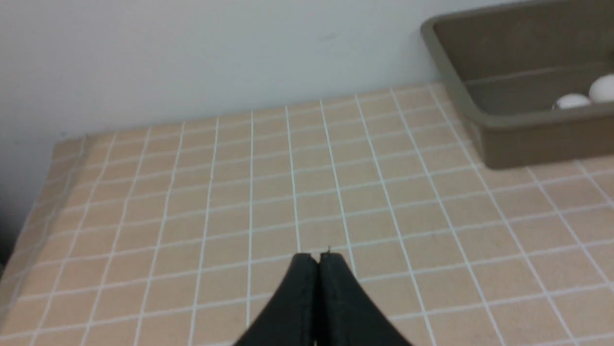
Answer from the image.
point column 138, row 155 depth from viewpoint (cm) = 57.2
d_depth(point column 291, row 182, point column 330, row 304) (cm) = 39.9
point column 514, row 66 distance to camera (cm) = 55.8
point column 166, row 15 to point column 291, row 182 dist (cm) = 25.0
